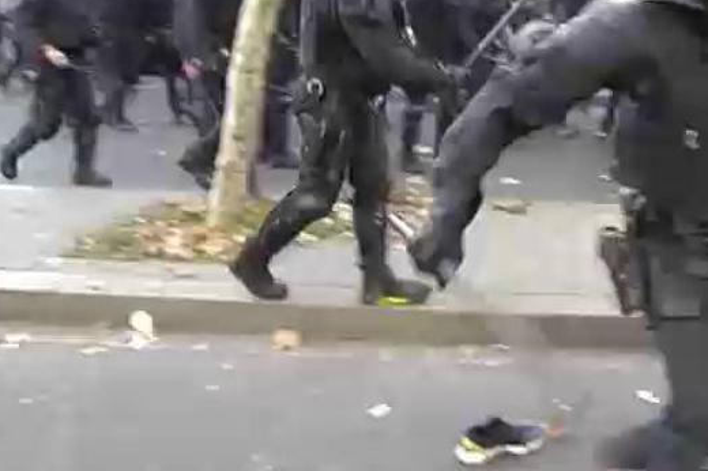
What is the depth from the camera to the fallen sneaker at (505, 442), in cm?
514.5
